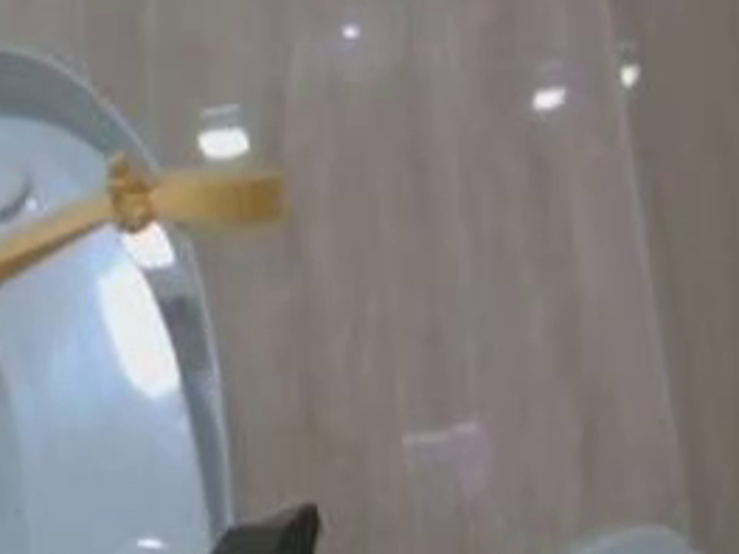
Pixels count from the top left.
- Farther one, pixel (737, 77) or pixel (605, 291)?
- Pixel (605, 291).
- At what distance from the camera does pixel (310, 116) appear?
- 0.780 m.
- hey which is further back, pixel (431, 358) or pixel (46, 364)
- Pixel (431, 358).
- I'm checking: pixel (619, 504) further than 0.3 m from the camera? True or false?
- True.
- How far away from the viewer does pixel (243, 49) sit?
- 0.796 m.
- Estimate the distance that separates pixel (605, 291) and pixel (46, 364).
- 0.455 m.
